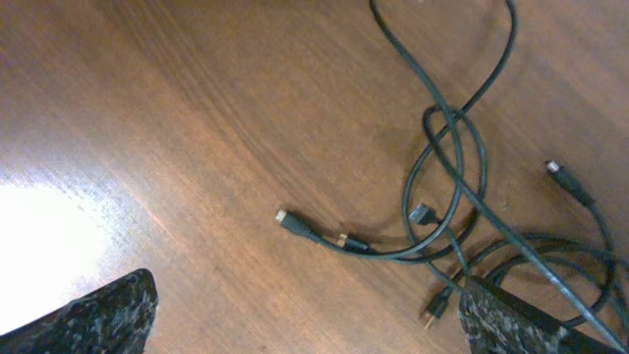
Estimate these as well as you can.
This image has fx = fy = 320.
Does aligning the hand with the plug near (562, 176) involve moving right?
Yep
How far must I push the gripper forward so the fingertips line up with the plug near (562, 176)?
19.3 centimeters
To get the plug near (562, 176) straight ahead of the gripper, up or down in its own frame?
Down
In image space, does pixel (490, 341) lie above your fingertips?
Nope
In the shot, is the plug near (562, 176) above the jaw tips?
Yep
